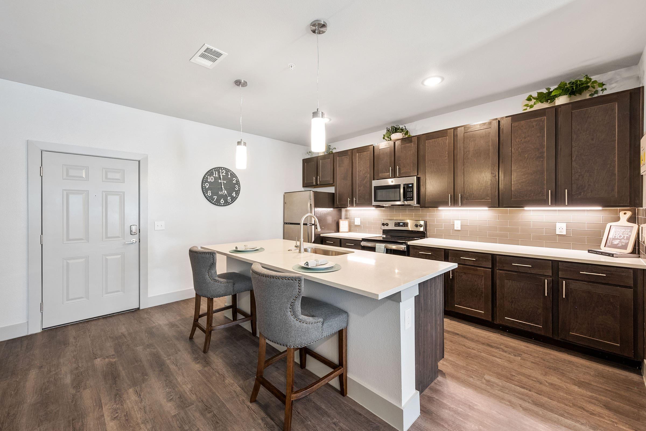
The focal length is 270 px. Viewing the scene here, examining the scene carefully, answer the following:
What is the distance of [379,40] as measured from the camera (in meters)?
2.10

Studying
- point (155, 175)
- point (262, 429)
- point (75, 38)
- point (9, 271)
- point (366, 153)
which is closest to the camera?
point (262, 429)

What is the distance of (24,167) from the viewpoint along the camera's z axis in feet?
9.29

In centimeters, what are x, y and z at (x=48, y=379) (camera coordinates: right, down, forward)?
(-209, 125, 208)

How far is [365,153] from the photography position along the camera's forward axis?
4.37 metres

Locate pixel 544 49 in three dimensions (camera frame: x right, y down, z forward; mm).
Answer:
(1795, -1344, 2203)

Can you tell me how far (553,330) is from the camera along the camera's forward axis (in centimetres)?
248

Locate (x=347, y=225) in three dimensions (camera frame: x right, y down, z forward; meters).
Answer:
(0.45, 0.17, 4.96)

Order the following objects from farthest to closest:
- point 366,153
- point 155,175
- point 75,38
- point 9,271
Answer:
point 366,153, point 155,175, point 9,271, point 75,38

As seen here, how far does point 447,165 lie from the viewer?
3438 millimetres

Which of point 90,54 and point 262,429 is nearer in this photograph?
point 262,429

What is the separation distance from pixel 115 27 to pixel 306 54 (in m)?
1.39

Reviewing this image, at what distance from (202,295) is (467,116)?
3.73 metres

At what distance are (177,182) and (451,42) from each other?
3618mm

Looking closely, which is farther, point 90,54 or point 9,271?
point 9,271

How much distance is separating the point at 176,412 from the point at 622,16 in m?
3.94

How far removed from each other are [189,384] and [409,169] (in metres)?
3.43

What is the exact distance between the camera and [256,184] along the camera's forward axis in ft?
15.5

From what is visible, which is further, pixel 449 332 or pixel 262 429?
pixel 449 332

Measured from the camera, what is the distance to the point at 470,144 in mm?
3225

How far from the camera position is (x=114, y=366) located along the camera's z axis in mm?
2254

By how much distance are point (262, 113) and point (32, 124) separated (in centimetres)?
242

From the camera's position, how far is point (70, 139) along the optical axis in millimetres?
3072
